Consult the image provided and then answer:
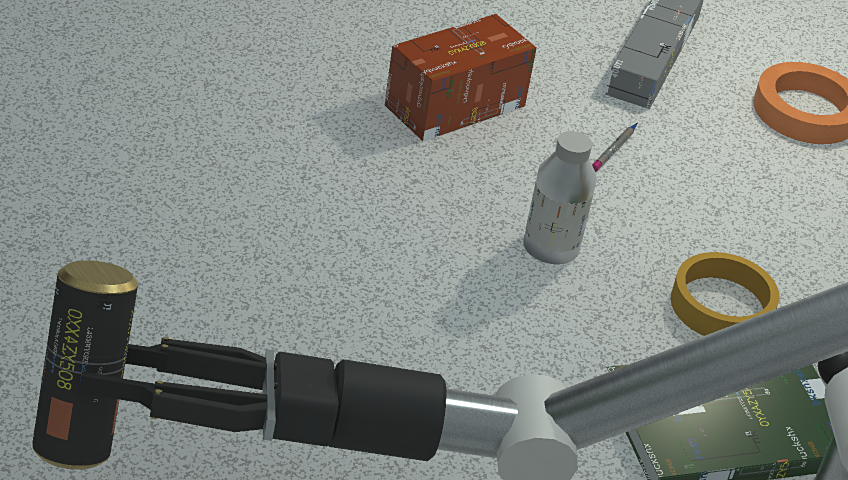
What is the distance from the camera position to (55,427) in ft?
3.727

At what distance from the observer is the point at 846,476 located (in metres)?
1.212

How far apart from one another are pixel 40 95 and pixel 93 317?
1.838ft

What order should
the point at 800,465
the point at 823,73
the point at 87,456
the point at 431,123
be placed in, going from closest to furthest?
the point at 87,456 → the point at 800,465 → the point at 431,123 → the point at 823,73

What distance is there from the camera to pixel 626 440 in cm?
137.0

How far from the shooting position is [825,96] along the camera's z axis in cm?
177.9

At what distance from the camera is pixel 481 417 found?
46.08 inches

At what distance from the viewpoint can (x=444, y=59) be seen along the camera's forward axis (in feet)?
5.313

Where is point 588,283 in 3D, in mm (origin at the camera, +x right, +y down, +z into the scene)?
(146, 39, 1510)

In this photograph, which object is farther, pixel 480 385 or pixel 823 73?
pixel 823 73

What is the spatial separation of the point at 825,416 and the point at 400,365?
0.350 meters

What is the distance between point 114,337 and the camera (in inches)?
44.26

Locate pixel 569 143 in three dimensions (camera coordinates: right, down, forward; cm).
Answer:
(12.5, -8.3, 146.4)

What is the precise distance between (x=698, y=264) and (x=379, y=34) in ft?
1.475

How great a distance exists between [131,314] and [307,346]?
0.959 ft

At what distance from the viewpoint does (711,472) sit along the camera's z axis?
1330 millimetres
